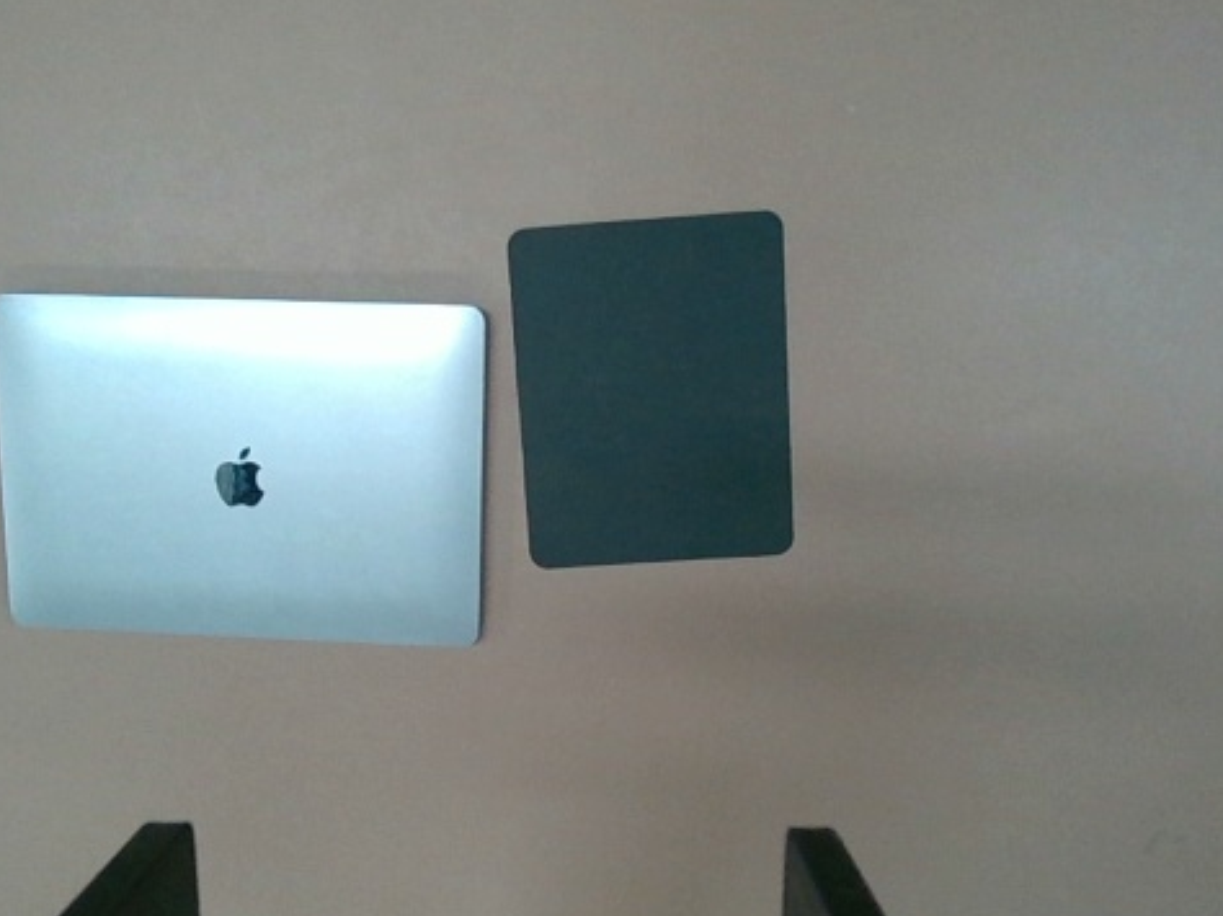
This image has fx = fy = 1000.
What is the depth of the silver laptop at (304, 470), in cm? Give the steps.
Real size ≈ 30.8 cm
Endpoints: (0, 464), (482, 475)
Size in the image = √((482 - 0)² + (475 - 464)²) = 482 px
Distance = focal length · real size / size in the image = 1000 · 30.8 / 482 = 63.9 cm
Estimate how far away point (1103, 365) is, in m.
0.606
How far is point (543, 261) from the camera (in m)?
0.604
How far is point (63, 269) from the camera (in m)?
0.617
